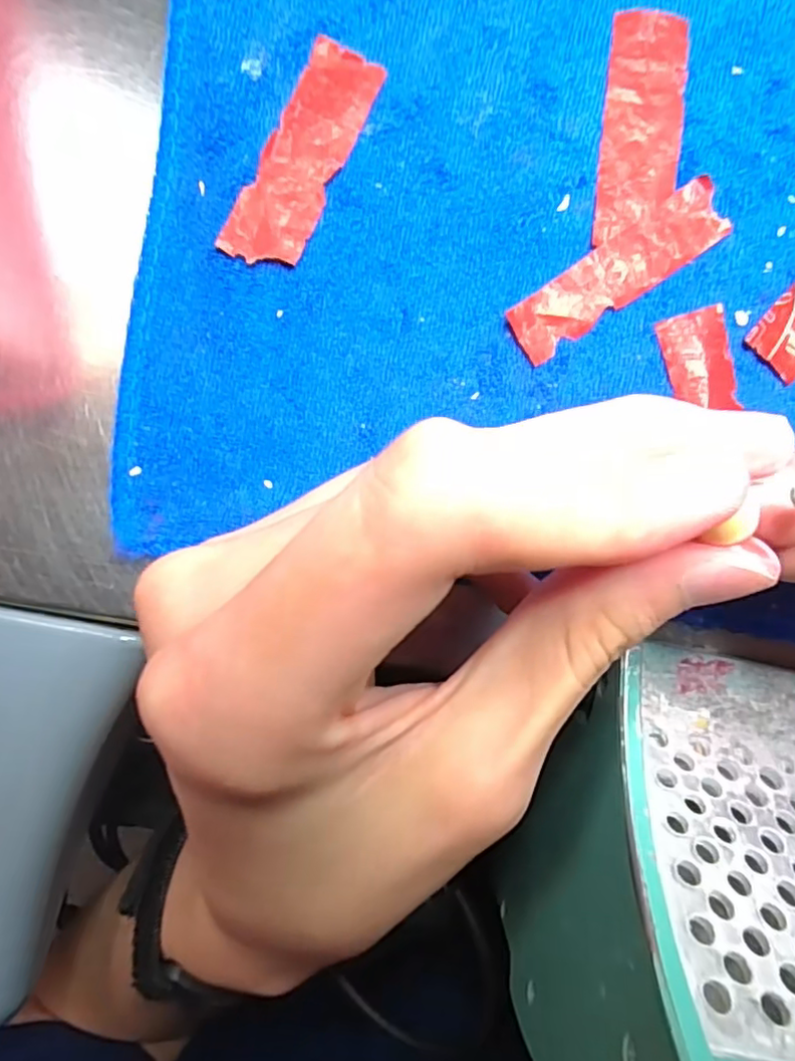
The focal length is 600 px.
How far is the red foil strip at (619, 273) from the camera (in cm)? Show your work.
Endpoints: (516, 344), (713, 206)
Physical size ≈ 6.0 cm
Apparent size = √((713 - 516)² + (344 - 206)²) = 241 px
Depth = focal length × physical size / apparent size = 600 × 6.0 / 241 = 14.9 cm
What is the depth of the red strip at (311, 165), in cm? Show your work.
Endpoints: (355, 52), (249, 264)
Physical size ≈ 5.9 cm
Apparent size = √((355 - 249)² + (264 - 52)²) = 237 px
Depth = focal length × physical size / apparent size = 600 × 5.9 / 237 = 14.9 cm
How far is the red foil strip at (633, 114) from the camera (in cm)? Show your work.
Endpoints: (649, 10), (624, 232)
Physical size ≈ 5.5 cm
Apparent size = √((649 - 624)² + (232 - 10)²) = 223 px
Depth = focal length × physical size / apparent size = 600 × 5.5 / 223 = 14.8 cm
